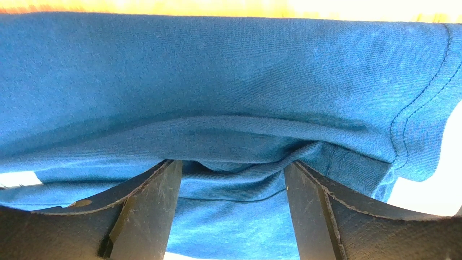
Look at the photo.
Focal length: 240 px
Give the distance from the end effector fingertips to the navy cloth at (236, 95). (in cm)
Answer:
4.7
